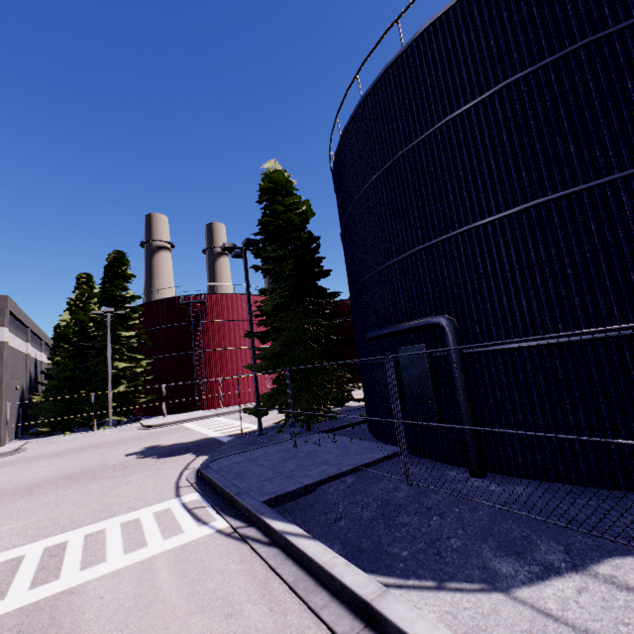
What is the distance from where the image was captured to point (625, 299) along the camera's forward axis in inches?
244

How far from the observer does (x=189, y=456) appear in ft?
45.1

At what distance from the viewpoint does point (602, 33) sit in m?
6.63

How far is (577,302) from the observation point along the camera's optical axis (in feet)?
21.7

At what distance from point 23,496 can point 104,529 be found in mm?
6142

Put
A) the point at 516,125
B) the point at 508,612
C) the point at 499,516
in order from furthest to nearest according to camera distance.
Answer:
the point at 516,125, the point at 499,516, the point at 508,612

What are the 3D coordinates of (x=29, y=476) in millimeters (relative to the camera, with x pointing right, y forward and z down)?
(-12291, 13539, 6833)

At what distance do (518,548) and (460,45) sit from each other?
447 inches

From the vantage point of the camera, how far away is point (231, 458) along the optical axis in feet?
37.8

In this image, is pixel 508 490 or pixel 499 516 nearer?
pixel 499 516

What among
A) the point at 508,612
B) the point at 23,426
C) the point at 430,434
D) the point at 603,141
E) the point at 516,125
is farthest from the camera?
the point at 23,426

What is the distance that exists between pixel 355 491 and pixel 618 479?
5.23 metres

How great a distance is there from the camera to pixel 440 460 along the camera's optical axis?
8828 millimetres

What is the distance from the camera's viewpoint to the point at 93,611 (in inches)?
184

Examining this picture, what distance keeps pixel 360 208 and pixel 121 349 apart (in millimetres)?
29406

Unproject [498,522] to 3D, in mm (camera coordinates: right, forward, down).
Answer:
(3161, 5512, 3574)

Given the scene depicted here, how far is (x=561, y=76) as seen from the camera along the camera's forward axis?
23.0 ft

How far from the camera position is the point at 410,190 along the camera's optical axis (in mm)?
9492

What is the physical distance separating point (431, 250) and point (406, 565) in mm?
7252

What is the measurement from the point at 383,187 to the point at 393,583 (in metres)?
10.1

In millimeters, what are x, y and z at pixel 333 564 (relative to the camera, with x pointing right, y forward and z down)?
(239, 4645, 3621)

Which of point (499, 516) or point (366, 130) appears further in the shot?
point (366, 130)

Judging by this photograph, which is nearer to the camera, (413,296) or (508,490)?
(508,490)
